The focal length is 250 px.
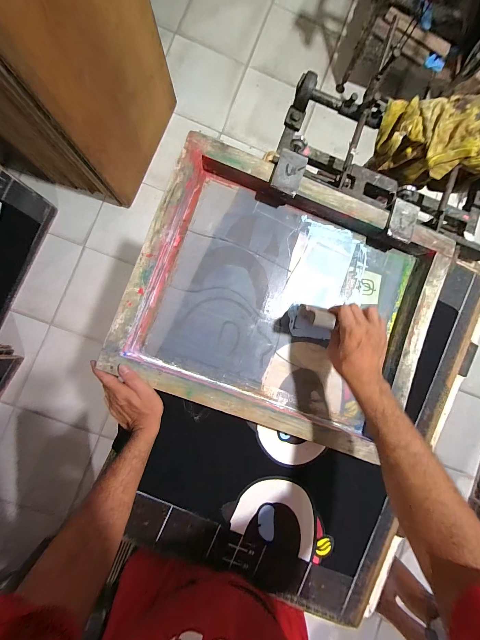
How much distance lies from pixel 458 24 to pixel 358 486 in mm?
2086

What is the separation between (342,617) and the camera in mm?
504

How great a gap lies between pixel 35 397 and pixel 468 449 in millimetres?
2242

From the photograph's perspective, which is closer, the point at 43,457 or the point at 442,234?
the point at 442,234

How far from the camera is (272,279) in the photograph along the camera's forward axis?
1.712ft

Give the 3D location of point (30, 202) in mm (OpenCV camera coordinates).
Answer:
(-898, -505, 1092)

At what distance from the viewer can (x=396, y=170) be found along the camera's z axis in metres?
0.66

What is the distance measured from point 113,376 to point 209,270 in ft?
0.87

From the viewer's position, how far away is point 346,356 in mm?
396

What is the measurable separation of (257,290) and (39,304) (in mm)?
1176

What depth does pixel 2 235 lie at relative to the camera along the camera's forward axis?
3.389 feet

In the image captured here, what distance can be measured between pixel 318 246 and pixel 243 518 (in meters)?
0.56

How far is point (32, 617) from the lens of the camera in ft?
0.79

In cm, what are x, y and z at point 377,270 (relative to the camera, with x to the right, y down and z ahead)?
(29.3, -10.5, 54.4)

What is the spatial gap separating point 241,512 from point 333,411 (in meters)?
0.27

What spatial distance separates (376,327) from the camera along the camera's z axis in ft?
1.32

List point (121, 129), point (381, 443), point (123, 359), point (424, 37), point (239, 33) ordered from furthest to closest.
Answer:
point (239, 33), point (424, 37), point (121, 129), point (123, 359), point (381, 443)

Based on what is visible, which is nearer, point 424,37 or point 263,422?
point 263,422

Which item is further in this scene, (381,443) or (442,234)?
(442,234)

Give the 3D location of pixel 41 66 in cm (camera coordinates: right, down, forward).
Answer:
(-51.5, -65.8, 66.2)

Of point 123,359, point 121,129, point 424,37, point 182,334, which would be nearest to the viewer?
point 123,359

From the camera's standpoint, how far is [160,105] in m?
1.17

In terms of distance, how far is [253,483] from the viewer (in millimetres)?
511
